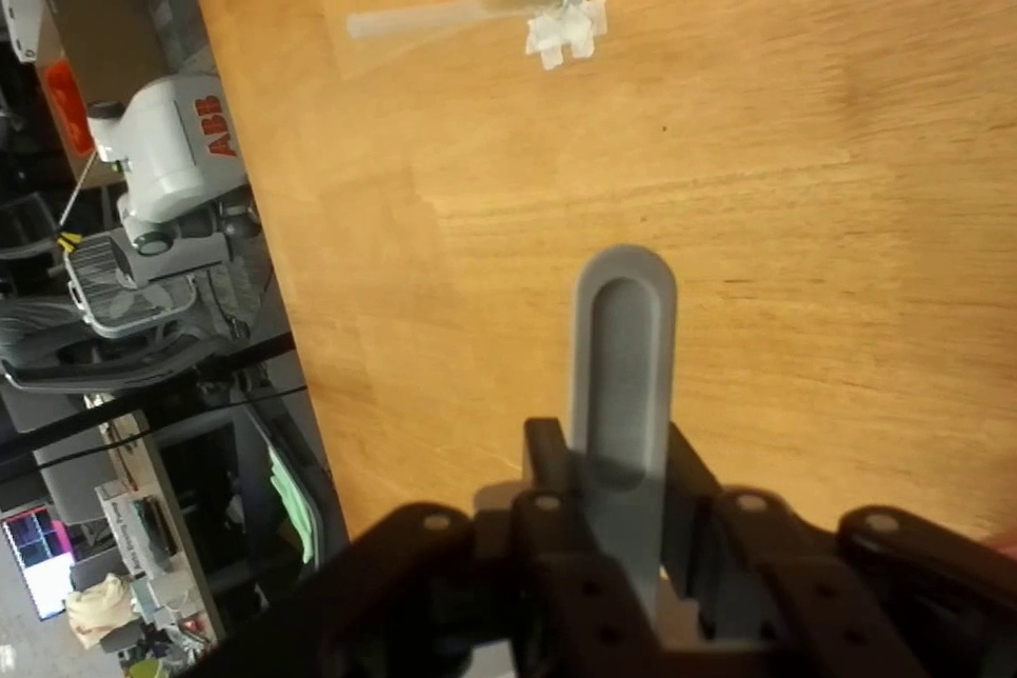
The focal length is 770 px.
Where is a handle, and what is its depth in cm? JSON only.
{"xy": [626, 338], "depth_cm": 14.4}
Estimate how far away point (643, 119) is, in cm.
29.3
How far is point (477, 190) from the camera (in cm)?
39.5
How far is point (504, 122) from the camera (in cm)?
36.0
